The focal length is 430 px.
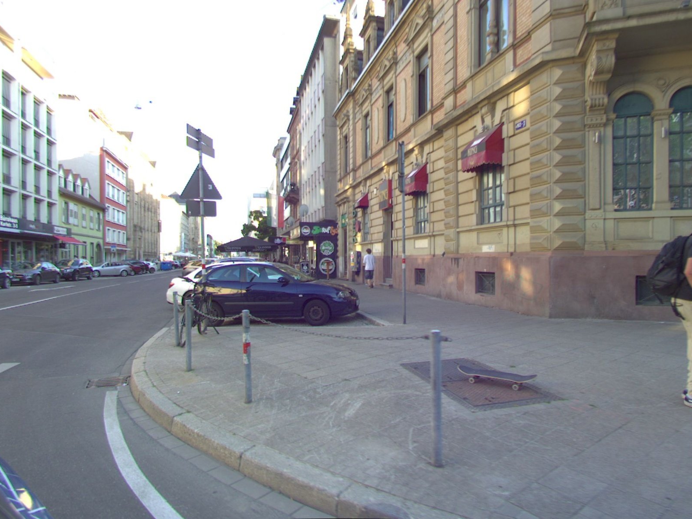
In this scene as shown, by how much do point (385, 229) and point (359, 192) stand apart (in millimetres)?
4345

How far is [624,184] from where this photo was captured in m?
8.35

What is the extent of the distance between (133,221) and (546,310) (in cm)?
7449

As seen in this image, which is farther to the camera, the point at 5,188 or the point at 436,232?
the point at 5,188

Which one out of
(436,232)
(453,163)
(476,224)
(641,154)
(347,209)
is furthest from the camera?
(347,209)

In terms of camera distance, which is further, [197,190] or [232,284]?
[232,284]

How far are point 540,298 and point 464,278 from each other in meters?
3.04

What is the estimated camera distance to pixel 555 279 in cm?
856

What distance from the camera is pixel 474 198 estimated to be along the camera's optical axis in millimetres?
11518

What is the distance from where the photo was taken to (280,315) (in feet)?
31.1

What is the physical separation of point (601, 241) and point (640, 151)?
6.00ft

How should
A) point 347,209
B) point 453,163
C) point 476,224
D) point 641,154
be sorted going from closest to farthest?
point 641,154
point 476,224
point 453,163
point 347,209

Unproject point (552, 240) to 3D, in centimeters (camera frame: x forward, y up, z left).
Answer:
(867, 37, -415)

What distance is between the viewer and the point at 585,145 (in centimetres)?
844

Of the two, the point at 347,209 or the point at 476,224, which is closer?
the point at 476,224

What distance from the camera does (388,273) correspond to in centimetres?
1884

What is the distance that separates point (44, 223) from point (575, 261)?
4492 cm

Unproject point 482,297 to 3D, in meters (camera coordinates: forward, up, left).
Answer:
(10.97, -0.94, -3.45)

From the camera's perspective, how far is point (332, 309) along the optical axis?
9.39m

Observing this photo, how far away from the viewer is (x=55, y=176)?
41564 mm

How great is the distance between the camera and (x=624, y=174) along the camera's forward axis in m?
8.32

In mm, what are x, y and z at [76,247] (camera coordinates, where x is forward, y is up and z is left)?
(40006, 1069, 25057)

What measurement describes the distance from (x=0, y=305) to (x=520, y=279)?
17540mm
